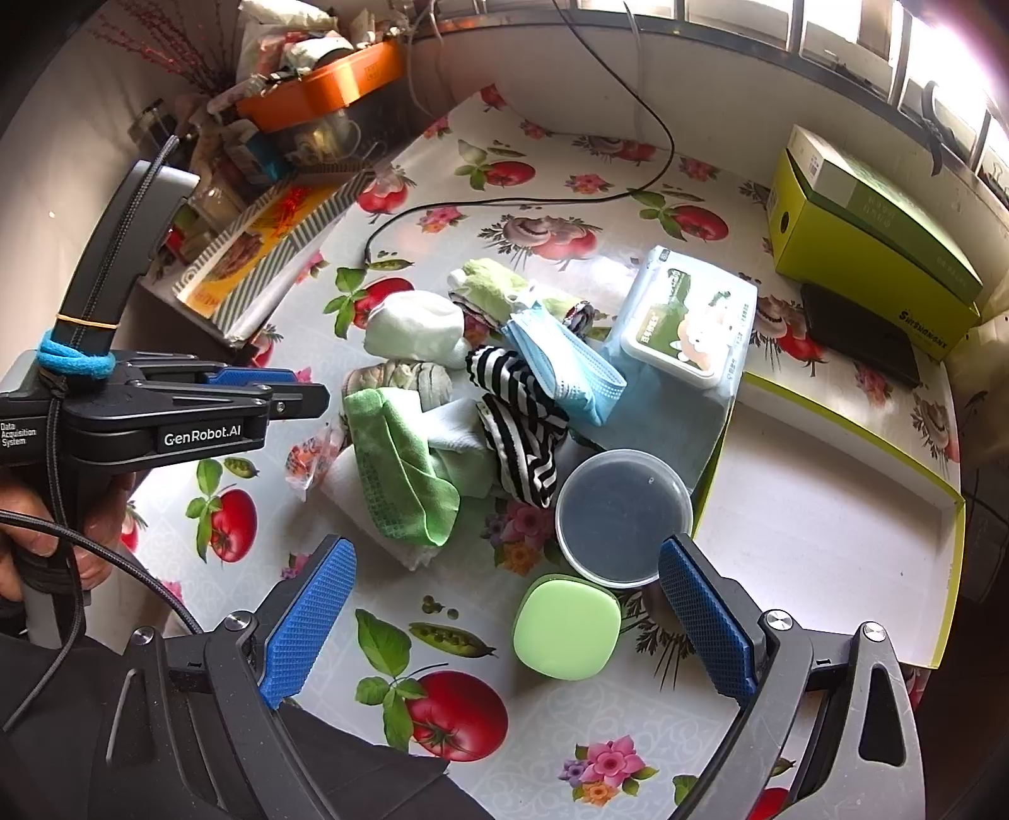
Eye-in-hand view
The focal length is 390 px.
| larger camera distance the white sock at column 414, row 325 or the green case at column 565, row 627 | The white sock |
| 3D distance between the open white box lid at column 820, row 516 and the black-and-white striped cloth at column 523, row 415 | 0.231 meters |
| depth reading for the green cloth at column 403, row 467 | 0.214 meters |
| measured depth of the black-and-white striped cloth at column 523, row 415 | 0.226 meters |
